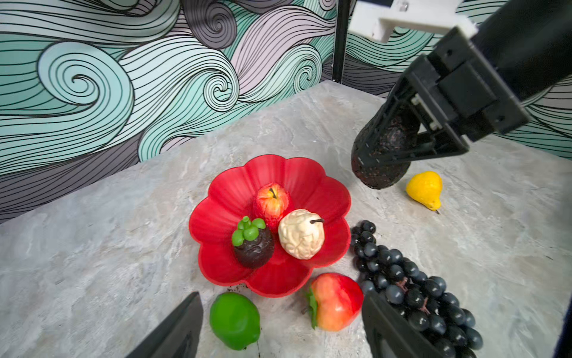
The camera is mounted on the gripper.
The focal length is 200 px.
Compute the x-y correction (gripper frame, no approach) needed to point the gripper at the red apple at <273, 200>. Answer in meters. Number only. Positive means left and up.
(0.010, -0.069)
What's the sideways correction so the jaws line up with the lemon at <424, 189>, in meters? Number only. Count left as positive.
-0.240
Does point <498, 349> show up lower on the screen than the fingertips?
yes
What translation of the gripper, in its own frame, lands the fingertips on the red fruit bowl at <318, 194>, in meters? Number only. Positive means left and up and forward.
(-0.071, -0.092, 0.256)
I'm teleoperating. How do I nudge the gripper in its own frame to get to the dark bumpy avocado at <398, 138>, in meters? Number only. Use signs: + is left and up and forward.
(-0.099, 0.045, 0.102)
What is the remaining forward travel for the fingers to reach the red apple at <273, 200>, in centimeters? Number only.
19.8
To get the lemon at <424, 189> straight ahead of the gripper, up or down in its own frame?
down
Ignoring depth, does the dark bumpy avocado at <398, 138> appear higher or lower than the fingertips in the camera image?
higher
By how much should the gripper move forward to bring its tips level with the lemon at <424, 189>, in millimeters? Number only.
230
